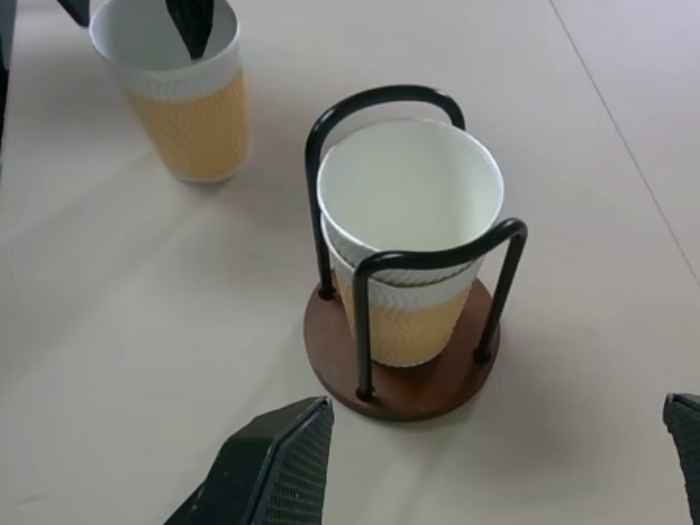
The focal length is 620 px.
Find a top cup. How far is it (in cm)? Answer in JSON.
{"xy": [405, 183], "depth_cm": 26.3}
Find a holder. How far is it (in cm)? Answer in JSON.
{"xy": [430, 389], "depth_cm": 31.4}
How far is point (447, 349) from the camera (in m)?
0.33
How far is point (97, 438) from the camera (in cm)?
29.8
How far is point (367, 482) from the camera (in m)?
0.30
